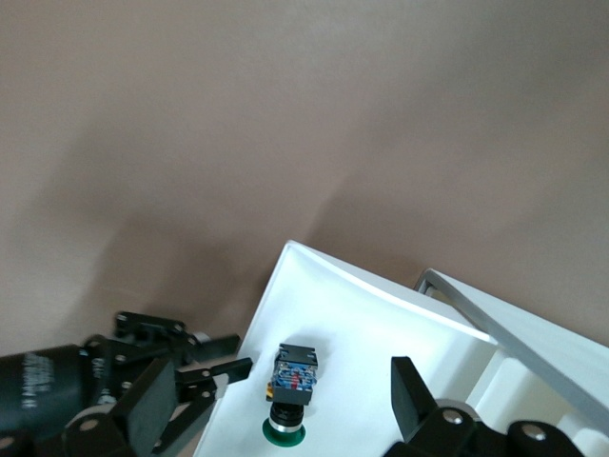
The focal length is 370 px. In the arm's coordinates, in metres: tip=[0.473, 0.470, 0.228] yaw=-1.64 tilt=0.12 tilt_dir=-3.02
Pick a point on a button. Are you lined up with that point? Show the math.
Button: at (292, 377)
Spot straight below the gripper: (287, 263)
Gap right in the picture ≈ 0.002 m
Gap up in the picture ≈ -0.089 m
Picture right, in the arm's axes = (cos(yaw), sin(yaw)) = (cos(-1.64), sin(-1.64)) = (-0.069, -0.998)
Picture up, in the arm's axes = (-sin(yaw), cos(yaw)) = (0.998, -0.069)
Move = gap right × picture right + gap up × picture up = 0.002 × (-0.069, -0.998) + (-0.089) × (0.998, -0.069) = (-0.089, 0.004) m
Goal = tip + move = (0.473, 0.470) + (-0.089, 0.004) = (0.384, 0.474) m
Length of the move = √((-0.089)² + 0.004²) = 0.089 m
Lined up (within 0.02 m)? 0.089 ≥ 0.02, so no
